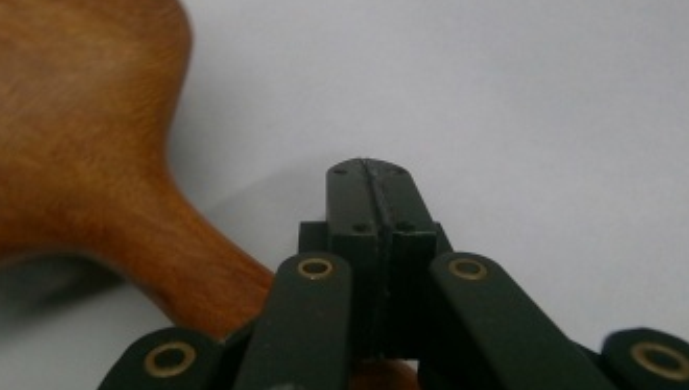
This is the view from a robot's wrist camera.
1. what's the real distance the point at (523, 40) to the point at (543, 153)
0.040 m
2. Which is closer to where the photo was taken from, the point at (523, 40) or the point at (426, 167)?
the point at (426, 167)
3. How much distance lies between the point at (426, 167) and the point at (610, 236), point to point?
0.054 m
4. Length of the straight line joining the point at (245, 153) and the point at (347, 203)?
0.042 m
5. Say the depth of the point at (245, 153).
0.119 m
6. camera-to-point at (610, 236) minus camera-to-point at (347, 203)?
0.038 m
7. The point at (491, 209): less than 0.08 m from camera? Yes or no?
no
